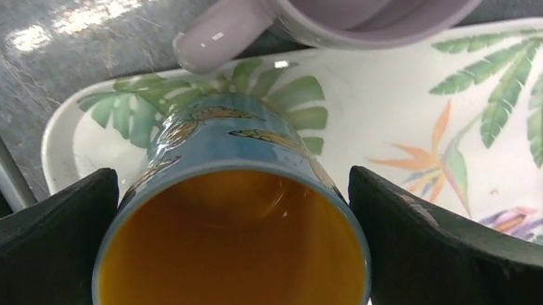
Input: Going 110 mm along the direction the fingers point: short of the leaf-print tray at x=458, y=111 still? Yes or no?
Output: no
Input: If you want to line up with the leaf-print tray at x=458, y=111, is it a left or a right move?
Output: right
